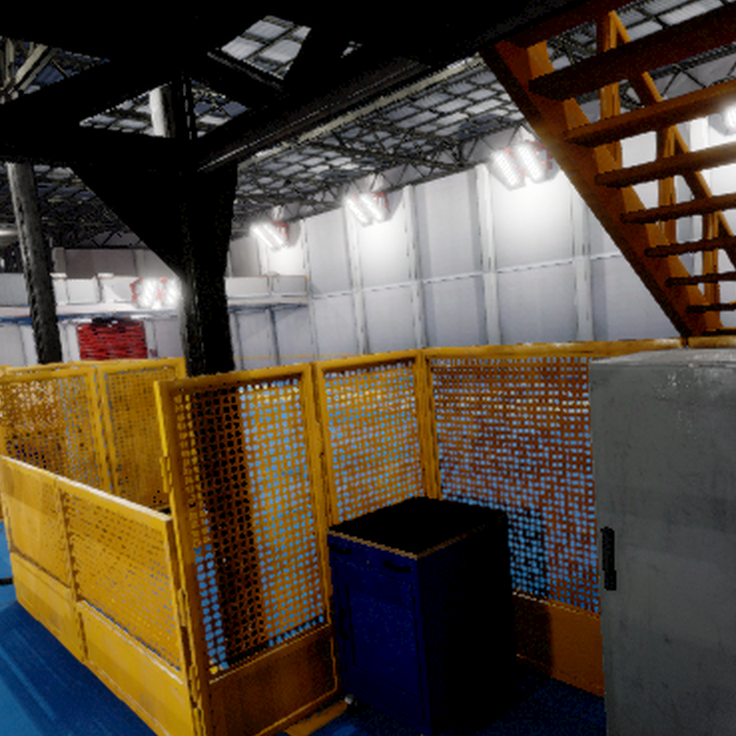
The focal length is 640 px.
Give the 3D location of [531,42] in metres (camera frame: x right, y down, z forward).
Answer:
(0.81, -1.58, 3.13)

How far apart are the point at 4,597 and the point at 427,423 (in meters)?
5.03

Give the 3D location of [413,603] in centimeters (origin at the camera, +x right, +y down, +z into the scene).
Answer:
(26, 129, 342)

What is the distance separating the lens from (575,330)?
21745 millimetres

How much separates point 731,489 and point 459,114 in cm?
2139

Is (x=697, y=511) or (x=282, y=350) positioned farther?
(x=282, y=350)

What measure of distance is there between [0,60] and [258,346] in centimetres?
2384

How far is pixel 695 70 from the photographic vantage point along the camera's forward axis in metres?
18.0

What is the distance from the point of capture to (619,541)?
2813 mm

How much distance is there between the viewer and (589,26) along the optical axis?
15.4 m

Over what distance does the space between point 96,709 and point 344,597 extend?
2.03m

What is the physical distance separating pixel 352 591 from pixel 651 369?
7.40 ft

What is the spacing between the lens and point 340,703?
163 inches

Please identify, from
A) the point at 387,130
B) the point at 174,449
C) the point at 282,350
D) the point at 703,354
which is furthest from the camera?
the point at 282,350

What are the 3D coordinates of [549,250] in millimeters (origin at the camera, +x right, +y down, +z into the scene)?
(6471, -4132, 22231)

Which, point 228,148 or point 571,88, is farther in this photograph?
point 228,148

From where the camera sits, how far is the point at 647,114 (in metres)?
3.06

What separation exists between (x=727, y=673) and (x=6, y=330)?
3908cm

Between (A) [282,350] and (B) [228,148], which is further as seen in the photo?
(A) [282,350]

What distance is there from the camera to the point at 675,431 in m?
2.56

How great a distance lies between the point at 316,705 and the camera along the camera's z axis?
4.09 metres

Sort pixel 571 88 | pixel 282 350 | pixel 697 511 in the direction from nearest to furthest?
pixel 697 511 < pixel 571 88 < pixel 282 350

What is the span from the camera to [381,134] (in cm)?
2352
